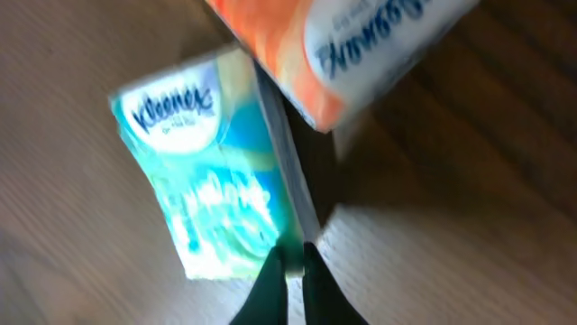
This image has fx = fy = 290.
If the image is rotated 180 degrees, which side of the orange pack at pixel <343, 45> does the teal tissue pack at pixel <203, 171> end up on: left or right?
right
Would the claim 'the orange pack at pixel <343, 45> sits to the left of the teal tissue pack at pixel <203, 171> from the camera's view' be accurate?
no
